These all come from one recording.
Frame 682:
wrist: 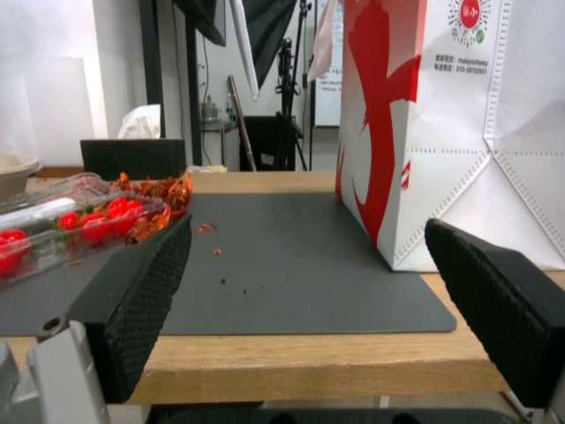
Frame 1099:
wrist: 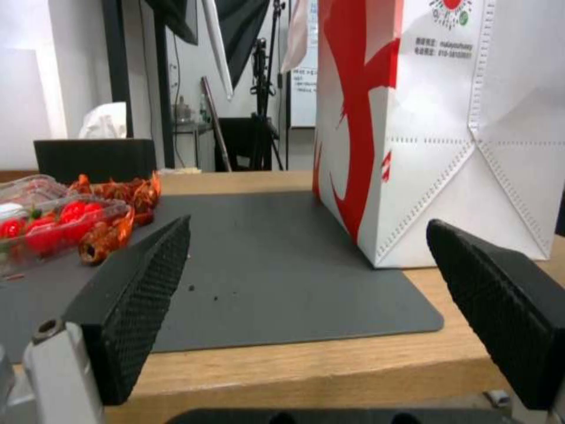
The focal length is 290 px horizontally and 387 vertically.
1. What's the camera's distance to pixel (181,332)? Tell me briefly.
Looks like 0.209 m.
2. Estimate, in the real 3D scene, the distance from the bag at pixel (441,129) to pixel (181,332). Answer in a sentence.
I get 0.264 m.
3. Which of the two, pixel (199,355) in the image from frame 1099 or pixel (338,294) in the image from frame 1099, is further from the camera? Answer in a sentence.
The more distant is pixel (338,294) in the image from frame 1099.
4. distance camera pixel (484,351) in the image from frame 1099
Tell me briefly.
Approximately 0.184 m.
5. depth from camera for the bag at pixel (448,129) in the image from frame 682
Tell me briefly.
About 0.276 m.
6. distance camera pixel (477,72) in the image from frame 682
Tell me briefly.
Estimated at 0.269 m.
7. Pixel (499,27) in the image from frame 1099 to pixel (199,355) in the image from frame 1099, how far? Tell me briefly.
Estimated: 0.332 m.
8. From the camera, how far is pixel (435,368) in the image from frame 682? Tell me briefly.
Roughly 0.195 m from the viewpoint.
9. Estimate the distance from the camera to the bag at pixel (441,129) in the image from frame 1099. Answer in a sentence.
It's 0.268 m away.
